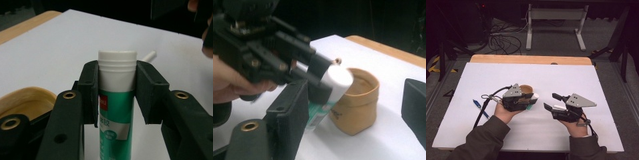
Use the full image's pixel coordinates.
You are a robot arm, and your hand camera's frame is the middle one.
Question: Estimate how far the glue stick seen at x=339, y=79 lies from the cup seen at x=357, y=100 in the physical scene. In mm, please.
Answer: 79 millimeters.

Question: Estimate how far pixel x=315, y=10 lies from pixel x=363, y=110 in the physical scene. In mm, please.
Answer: 1223 millimeters.

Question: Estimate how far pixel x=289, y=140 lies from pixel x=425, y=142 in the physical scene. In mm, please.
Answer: 60 millimeters.

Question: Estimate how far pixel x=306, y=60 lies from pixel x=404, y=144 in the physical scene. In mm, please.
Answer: 183 millimeters.

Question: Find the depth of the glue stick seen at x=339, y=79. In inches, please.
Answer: 6.3 inches.

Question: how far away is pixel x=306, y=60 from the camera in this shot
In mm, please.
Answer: 197 millimeters.

